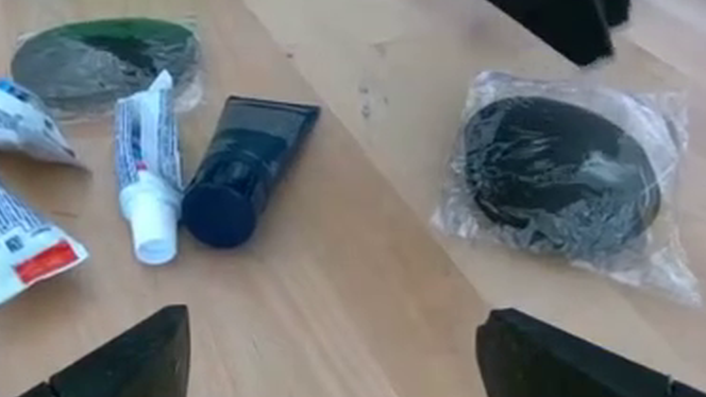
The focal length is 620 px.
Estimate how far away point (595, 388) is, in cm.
7.3
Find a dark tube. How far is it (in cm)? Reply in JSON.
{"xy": [263, 129], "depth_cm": 26.6}
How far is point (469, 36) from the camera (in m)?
0.343
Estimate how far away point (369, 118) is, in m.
0.291
